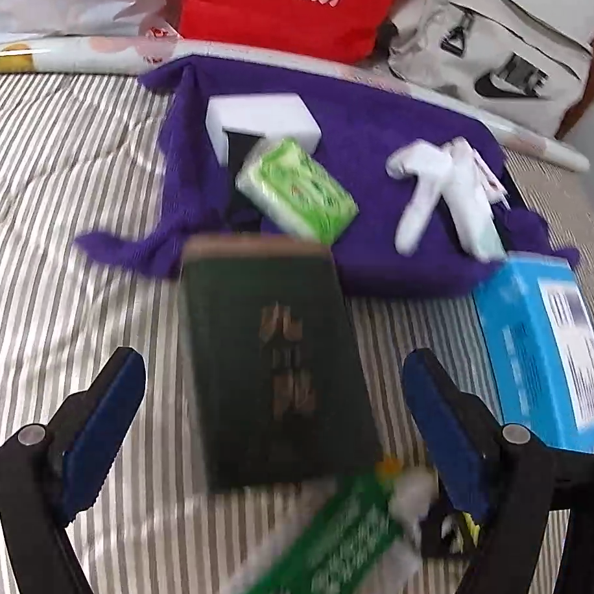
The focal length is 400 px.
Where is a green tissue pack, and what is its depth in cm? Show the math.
Position in the image: (297, 189)
Edges: (253, 150), (340, 235)
Apparent size = √((340 − 253)² + (235 − 150)²) = 122 px
True size ≈ 8.2 cm
Distance from the camera = focal length × true size / apparent size = 400 × 8.2 / 122 = 26.9 cm
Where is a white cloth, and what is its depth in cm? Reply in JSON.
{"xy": [467, 204], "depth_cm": 26.5}
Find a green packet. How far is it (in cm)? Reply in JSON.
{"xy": [332, 543], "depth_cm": 17.0}
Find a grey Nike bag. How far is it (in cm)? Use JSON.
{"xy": [489, 63], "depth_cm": 40.3}
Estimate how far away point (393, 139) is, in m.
0.38
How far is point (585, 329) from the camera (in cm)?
23.7
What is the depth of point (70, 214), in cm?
24.9
